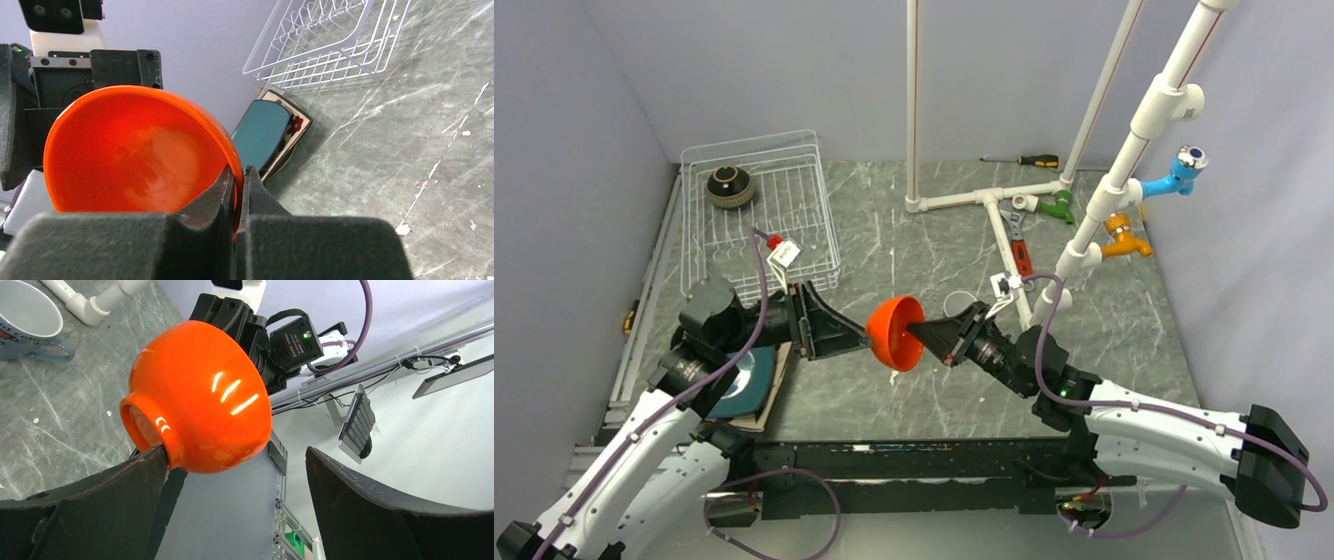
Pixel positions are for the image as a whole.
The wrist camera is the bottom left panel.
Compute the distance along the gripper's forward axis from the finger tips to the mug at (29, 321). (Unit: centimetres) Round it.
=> approximately 20 cm
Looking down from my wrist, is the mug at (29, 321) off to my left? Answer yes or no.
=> yes
